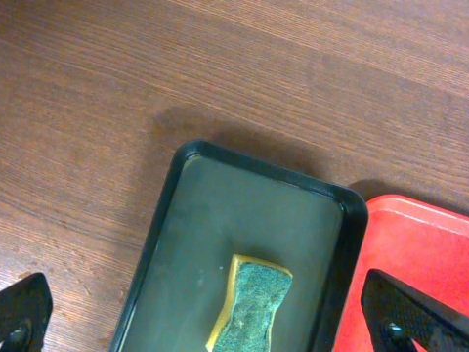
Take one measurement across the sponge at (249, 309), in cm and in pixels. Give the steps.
True size ≈ 4.6 cm
Edge pixels: (225, 302), (274, 317)
Size in pixels = √((274 − 225)² + (317 − 302)²) = 51 px
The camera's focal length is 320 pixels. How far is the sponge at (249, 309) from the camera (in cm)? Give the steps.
Distance = focal length × true size ÷ size in pixels = 320 × 4.6 ÷ 51 = 28.9 cm
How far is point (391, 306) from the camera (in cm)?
8.1
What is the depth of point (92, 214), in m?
0.322
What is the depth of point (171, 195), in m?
0.320
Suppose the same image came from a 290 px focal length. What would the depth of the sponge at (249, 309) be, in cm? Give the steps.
Distance = focal length × true size ÷ size in pixels = 290 × 4.6 ÷ 51 = 26.2 cm
